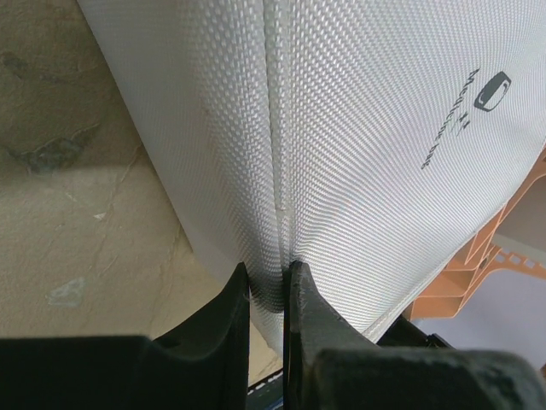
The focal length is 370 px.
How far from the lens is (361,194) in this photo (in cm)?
14.1

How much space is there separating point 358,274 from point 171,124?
4.21 inches

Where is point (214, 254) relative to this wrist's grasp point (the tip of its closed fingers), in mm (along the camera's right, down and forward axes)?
(-28, -5, 18)

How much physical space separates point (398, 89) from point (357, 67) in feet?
0.081

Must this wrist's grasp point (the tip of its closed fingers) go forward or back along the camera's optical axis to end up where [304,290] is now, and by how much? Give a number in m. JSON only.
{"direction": "back", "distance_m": 0.038}

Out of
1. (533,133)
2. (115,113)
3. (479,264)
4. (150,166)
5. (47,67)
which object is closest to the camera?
(47,67)

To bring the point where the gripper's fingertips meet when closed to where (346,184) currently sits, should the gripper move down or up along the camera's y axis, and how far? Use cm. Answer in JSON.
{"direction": "up", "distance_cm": 3.4}

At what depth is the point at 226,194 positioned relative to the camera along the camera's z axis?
0.116 metres

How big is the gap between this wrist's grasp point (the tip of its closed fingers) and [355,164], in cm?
5.3

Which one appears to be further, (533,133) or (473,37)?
(533,133)

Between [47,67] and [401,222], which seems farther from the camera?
[401,222]

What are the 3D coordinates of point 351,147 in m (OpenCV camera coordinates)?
(0.027, -0.020, 0.124)

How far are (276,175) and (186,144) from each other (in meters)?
0.034

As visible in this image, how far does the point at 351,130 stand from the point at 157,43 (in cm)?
6.3

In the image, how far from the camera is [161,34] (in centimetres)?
9.5

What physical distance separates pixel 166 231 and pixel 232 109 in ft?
0.387

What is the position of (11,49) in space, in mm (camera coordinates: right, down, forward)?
(-80, -48, 117)

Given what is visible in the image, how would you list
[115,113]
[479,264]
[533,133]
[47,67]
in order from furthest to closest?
[479,264] → [533,133] → [115,113] → [47,67]

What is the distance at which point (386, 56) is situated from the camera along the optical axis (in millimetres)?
114

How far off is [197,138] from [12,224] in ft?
0.283

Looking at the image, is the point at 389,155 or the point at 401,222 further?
the point at 401,222

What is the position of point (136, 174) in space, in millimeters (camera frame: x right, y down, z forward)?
(-61, -14, 168)

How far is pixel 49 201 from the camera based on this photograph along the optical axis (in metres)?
0.148

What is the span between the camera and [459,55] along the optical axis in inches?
5.37

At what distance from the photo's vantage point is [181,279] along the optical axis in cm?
22.3

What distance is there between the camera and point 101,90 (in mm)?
140

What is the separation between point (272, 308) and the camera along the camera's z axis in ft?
0.323
